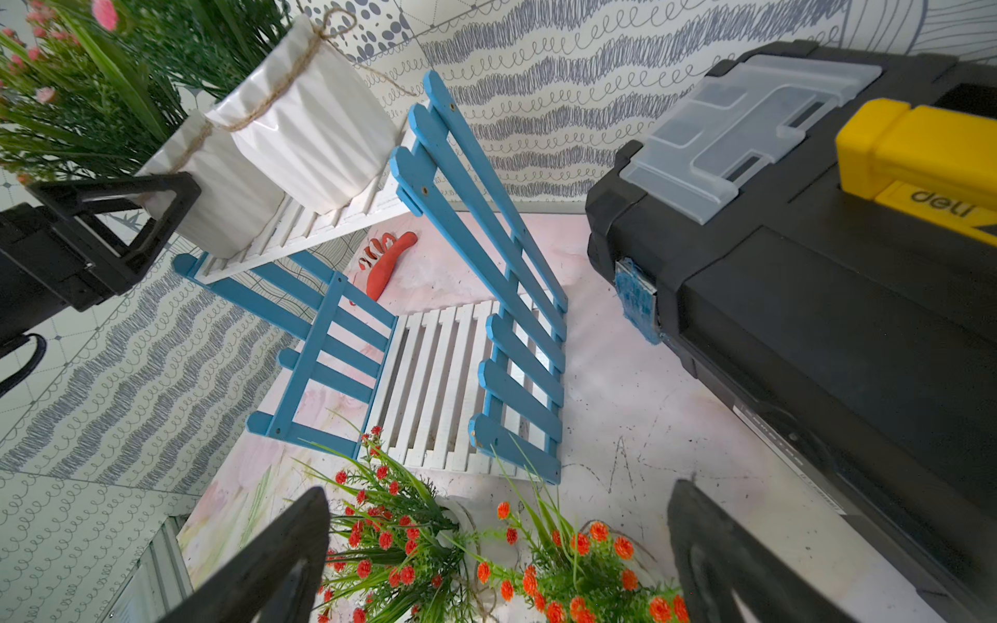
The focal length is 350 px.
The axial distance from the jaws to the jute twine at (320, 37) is 0.192 meters.
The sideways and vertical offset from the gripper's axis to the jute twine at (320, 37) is 0.107 meters left and 0.128 meters up.
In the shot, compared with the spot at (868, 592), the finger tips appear higher.
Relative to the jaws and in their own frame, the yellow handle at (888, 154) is 0.161 meters right, 0.075 meters up and 0.092 meters forward.
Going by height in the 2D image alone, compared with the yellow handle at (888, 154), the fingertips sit lower.
